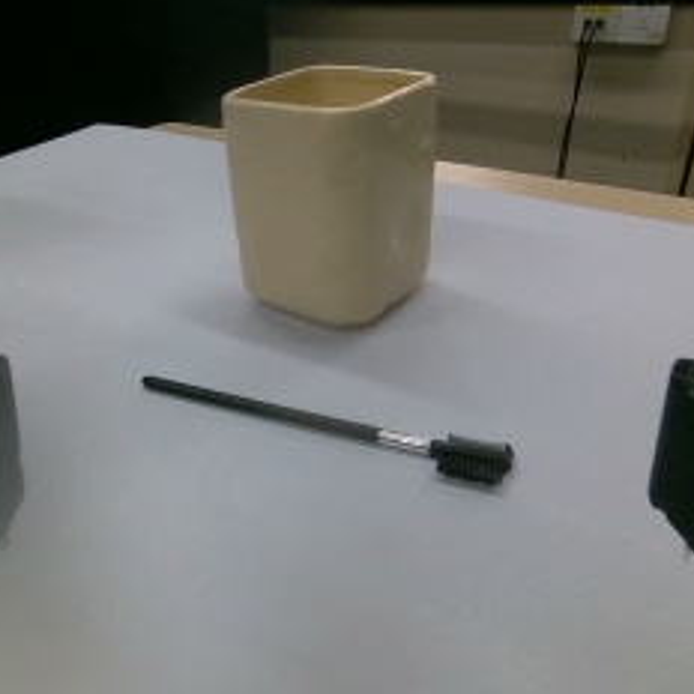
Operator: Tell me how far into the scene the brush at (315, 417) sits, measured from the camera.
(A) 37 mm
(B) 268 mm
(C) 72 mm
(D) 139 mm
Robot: B
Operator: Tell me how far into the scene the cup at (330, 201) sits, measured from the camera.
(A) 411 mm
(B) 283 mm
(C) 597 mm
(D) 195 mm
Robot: B
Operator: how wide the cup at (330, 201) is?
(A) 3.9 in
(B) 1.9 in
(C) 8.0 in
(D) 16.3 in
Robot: A
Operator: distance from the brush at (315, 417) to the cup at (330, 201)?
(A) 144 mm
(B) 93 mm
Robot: B
